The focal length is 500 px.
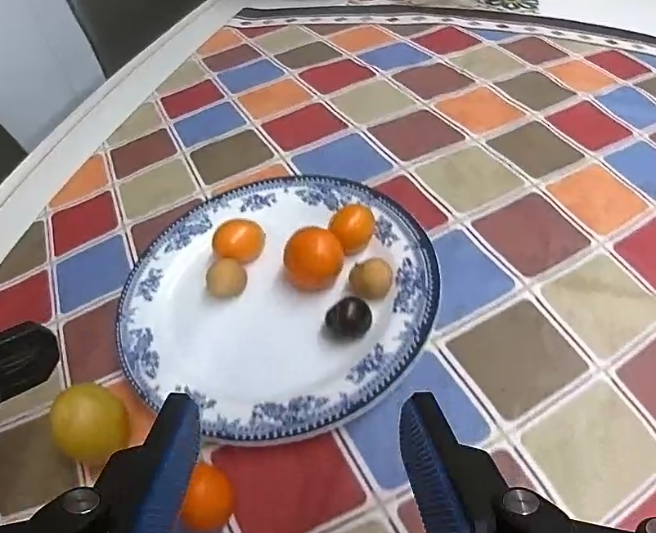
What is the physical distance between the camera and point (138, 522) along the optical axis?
0.074 meters

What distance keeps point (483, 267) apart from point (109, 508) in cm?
29.4

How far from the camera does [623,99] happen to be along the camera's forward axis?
444mm

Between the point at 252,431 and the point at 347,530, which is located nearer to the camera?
the point at 347,530

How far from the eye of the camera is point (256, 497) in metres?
0.247

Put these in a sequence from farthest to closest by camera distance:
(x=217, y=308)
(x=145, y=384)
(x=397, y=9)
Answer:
1. (x=397, y=9)
2. (x=217, y=308)
3. (x=145, y=384)

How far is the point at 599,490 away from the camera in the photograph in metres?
0.219

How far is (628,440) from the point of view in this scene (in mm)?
233

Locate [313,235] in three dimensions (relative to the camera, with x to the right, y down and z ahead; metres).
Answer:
(-0.009, -0.019, 0.317)

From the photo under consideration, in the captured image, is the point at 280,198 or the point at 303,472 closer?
the point at 303,472

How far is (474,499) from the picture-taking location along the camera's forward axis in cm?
8.0

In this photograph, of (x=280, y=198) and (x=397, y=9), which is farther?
(x=397, y=9)

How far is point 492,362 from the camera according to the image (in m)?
0.282

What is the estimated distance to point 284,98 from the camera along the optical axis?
51.6cm

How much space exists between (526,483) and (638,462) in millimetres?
68

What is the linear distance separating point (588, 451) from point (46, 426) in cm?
33.5

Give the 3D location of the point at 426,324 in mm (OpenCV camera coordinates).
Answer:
(57, 34, 287)

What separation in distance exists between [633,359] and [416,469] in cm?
23.1

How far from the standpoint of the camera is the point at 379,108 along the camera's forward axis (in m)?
0.474

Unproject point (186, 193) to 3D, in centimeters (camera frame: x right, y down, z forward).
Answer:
(-12.4, -6.5, 42.9)

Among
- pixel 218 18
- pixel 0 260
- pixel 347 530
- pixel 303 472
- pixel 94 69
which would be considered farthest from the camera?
pixel 94 69

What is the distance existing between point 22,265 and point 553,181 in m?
0.466

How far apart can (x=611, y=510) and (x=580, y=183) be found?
25.5cm
